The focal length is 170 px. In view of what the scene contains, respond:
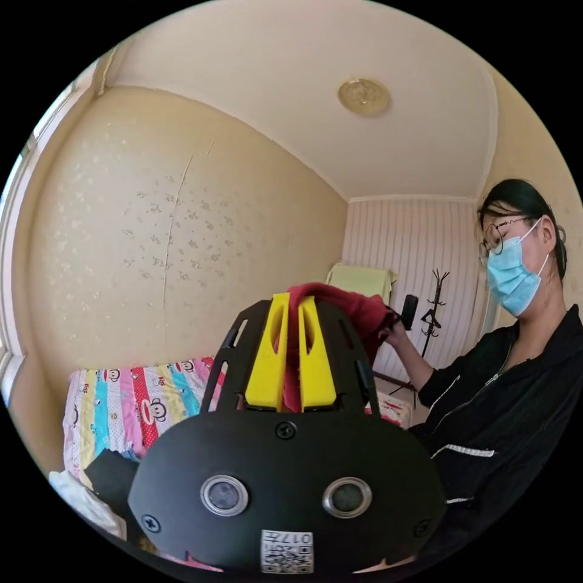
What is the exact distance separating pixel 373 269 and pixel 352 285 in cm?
39.8

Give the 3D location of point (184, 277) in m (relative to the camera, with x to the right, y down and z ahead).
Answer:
(-0.929, -0.172, 1.266)

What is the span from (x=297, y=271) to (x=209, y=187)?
1.48 metres

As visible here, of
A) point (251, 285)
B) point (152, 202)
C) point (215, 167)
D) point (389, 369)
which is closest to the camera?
point (152, 202)

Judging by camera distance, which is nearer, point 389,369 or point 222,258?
point 222,258

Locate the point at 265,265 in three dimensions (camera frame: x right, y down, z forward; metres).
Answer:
(-0.323, -0.365, 1.888)

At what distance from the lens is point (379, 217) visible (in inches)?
101.86

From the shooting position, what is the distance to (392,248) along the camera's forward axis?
8.104 feet

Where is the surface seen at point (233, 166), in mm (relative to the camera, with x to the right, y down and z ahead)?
(-605, -1297, 1342)

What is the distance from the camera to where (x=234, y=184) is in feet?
4.62

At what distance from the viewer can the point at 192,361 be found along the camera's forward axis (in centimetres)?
139.1

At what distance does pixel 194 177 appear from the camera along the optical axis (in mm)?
1112

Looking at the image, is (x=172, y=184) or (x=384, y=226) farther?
(x=384, y=226)

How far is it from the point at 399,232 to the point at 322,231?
1.29 metres

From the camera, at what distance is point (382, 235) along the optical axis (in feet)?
8.44

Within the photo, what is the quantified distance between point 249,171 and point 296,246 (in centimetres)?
109.4

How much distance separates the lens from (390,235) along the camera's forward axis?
2.48m

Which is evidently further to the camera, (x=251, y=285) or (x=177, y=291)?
(x=251, y=285)

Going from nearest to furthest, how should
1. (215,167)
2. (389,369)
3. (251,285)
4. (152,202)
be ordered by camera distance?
(152,202)
(215,167)
(251,285)
(389,369)

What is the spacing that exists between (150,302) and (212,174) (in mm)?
1239

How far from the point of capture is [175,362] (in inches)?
50.79

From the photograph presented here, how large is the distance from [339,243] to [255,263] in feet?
6.00

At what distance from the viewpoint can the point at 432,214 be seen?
203.0 centimetres
